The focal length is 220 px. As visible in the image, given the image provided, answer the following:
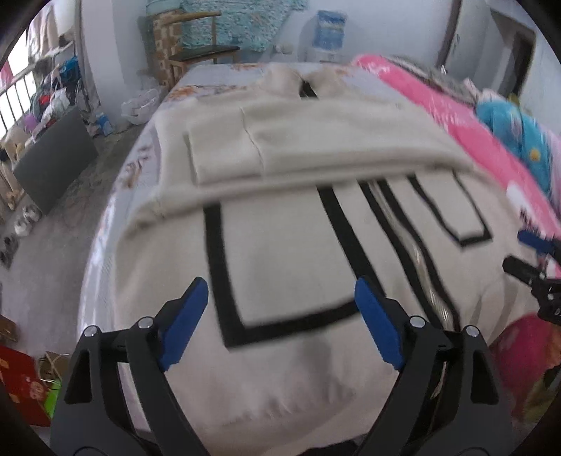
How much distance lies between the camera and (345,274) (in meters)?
0.155

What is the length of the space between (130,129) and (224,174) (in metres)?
1.532

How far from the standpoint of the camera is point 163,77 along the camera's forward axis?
1.299 meters

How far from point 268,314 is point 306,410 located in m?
0.074

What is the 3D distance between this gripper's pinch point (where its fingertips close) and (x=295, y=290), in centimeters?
2.2

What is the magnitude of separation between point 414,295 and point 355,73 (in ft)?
2.087

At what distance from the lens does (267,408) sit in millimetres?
100

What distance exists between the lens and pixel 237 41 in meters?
1.326

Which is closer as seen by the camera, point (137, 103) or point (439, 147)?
point (439, 147)

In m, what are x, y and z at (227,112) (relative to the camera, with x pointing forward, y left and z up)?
(0.236, 0.067, 0.140)

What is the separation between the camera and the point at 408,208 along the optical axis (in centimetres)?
19.8

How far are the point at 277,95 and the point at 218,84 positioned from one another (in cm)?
16.6

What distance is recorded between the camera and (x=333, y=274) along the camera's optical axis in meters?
0.155

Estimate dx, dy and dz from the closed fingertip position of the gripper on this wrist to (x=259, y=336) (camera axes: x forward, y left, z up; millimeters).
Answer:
(-3, 14, -38)

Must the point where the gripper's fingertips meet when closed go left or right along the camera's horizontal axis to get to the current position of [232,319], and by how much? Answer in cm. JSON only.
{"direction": "left", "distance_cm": 3.3}

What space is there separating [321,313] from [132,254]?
155 mm

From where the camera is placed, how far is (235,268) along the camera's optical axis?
0.153m

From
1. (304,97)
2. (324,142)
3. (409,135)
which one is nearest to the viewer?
(324,142)

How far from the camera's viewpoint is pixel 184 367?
0.361ft

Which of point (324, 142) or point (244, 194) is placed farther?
point (324, 142)

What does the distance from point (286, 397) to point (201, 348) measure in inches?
2.53

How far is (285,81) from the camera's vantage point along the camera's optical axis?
317 mm

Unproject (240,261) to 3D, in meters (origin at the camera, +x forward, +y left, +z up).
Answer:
(0.156, 0.031, -0.027)

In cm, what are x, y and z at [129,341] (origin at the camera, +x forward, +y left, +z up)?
(5.5, 5.5, -4.2)

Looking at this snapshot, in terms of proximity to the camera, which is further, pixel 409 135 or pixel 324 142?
pixel 409 135

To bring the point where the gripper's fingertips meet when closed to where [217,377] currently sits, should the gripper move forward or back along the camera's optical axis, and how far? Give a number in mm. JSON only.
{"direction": "back", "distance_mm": 21}

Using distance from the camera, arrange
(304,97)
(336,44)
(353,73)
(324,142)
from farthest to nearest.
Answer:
(336,44), (353,73), (304,97), (324,142)
